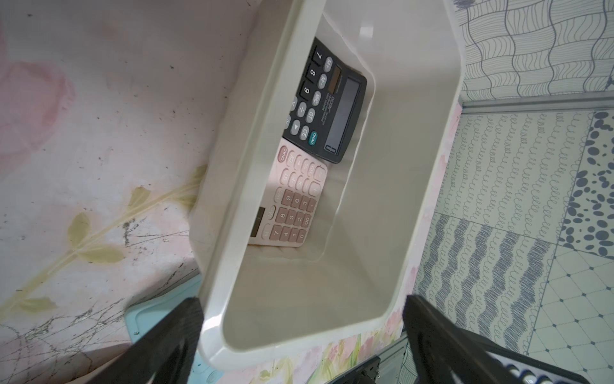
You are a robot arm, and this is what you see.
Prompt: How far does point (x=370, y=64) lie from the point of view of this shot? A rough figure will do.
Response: 0.29 metres

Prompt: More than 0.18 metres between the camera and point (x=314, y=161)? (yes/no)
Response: Yes

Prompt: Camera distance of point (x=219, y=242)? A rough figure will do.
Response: 0.10 metres

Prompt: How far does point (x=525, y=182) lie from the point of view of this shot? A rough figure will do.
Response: 0.59 metres

